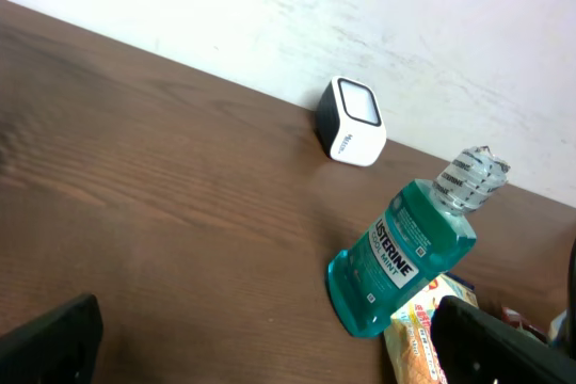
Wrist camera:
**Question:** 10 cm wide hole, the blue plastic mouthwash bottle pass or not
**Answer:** yes

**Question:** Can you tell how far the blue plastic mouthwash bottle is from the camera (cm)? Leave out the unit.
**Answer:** 24.2

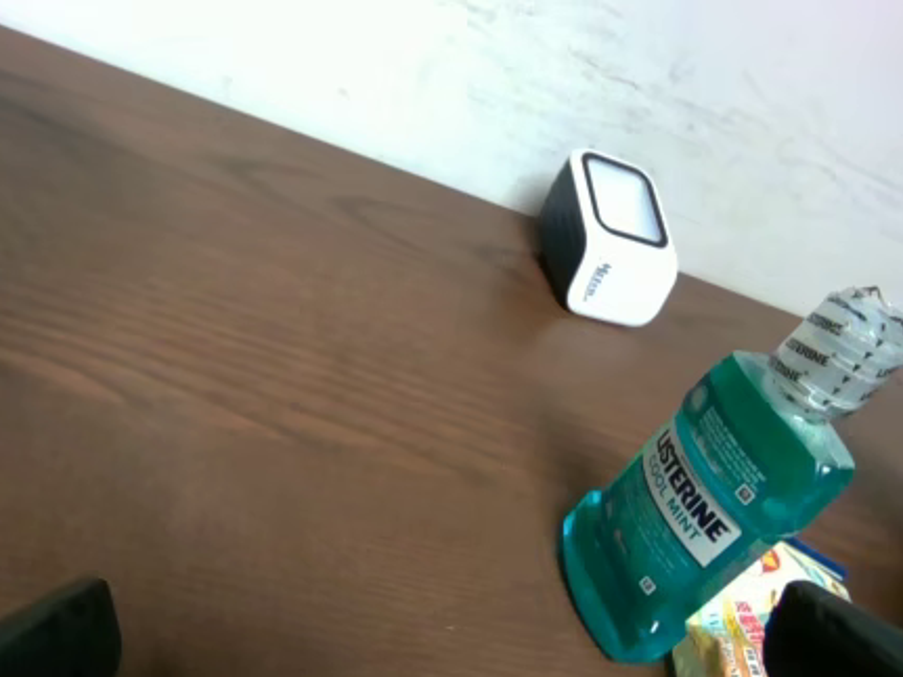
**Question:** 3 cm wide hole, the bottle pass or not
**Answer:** no

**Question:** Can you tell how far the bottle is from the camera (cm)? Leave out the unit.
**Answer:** 24.5

